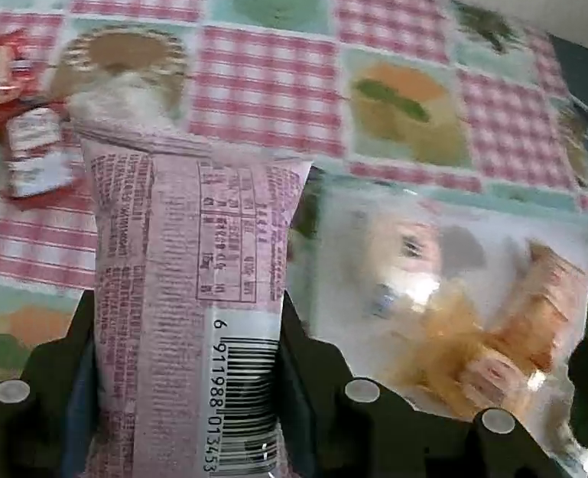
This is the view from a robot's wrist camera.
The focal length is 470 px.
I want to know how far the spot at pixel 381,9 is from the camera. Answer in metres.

0.421

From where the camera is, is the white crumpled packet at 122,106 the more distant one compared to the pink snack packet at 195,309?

Yes

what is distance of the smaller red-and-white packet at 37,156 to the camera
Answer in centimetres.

26.8

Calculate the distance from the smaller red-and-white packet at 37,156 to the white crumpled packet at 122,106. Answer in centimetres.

7.1

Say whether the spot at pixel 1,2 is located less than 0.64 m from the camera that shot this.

Yes

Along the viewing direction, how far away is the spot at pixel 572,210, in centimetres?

38.9

